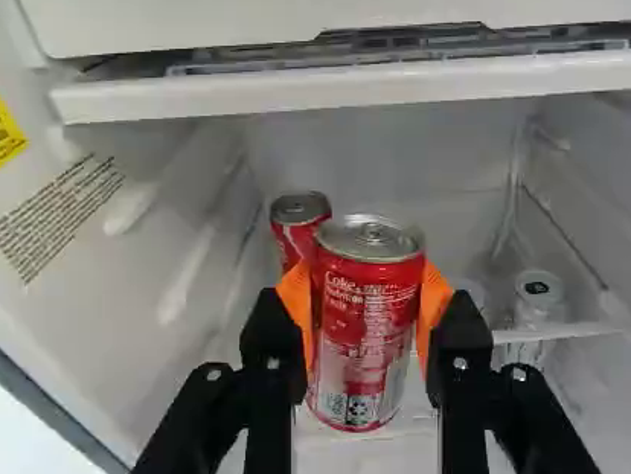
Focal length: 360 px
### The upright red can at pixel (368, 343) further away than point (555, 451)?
yes

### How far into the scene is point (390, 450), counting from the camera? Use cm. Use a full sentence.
Point (390, 450) appears at a camera distance of 58.5 centimetres.

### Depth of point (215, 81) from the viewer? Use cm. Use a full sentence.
In camera coordinates, point (215, 81) has a depth of 17.6 centimetres.

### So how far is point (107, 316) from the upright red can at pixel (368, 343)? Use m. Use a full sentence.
A string stretched from point (107, 316) to the upright red can at pixel (368, 343) would measure 0.159 metres.

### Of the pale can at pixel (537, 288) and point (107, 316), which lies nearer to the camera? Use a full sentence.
Between the pale can at pixel (537, 288) and point (107, 316), the one that comes first in depth is point (107, 316).

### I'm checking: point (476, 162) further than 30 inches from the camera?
no

